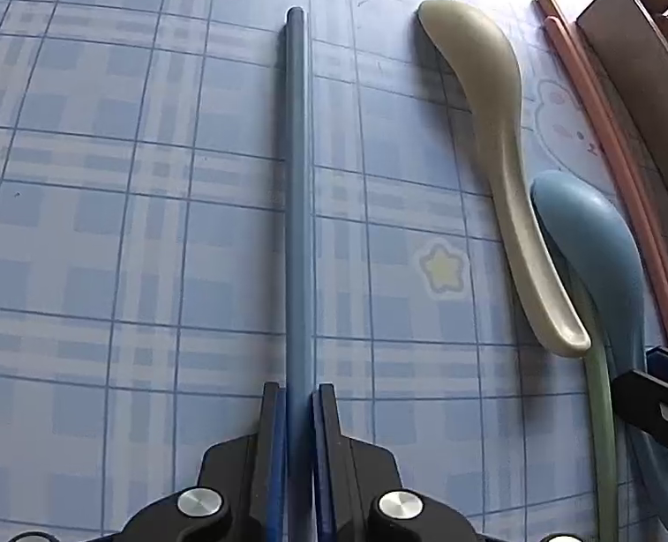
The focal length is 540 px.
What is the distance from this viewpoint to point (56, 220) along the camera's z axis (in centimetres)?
12.4

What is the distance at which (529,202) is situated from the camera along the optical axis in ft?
0.58

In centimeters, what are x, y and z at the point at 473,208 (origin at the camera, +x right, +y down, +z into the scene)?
(4.6, -2.0, 17.3)

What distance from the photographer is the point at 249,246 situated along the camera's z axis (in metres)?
0.14

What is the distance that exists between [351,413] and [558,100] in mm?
163

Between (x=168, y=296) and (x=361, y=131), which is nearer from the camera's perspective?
(x=168, y=296)

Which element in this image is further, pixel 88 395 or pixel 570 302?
pixel 570 302

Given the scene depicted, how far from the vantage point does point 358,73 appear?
174 mm

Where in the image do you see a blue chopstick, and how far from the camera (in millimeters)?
(295, 167), 150 millimeters

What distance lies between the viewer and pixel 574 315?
15.9 centimetres

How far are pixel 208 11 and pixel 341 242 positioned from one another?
0.09 metres

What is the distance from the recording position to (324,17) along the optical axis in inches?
7.01

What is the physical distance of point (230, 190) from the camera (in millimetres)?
144

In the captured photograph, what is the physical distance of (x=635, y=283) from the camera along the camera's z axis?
169mm

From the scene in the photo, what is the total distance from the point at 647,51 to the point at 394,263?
17.7 centimetres

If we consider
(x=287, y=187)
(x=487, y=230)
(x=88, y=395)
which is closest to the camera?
(x=88, y=395)

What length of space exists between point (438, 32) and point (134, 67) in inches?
4.23

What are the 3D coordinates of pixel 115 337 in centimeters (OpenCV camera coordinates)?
(-5.2, 1.6, 12.1)
